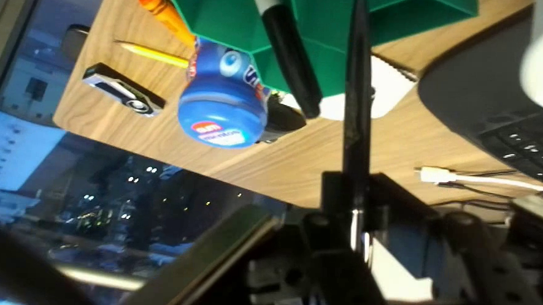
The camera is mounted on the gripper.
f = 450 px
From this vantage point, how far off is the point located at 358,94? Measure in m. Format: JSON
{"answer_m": 0.151}

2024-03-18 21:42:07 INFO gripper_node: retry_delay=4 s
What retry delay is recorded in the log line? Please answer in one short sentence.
The recorded retry delay is 4 s.

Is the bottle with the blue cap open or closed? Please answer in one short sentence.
The bottle is closed.

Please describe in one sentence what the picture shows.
The picture shows a wooden desk beside a window at night, holding a green container, a blue-capped bottle, a pencil, cables and other small items, with dark gripper parts in the foreground.

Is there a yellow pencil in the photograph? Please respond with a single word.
Yes

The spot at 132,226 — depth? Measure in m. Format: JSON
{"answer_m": 1.446}

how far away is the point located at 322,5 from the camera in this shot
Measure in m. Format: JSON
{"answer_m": 0.207}

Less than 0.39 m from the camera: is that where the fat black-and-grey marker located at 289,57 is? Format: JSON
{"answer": true}

